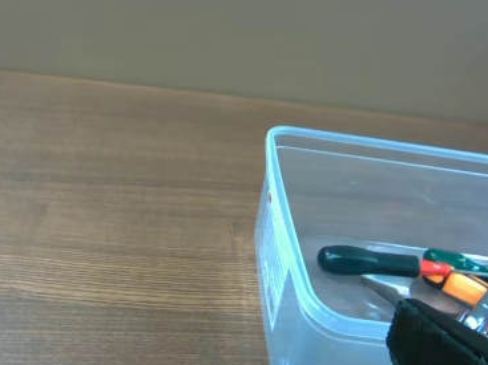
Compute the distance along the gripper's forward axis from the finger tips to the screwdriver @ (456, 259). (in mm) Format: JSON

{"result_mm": 210}

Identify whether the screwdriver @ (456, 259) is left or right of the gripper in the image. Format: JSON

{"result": "right"}

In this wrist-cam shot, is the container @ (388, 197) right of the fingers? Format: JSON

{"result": true}

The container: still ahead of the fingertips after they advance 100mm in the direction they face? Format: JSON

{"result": true}

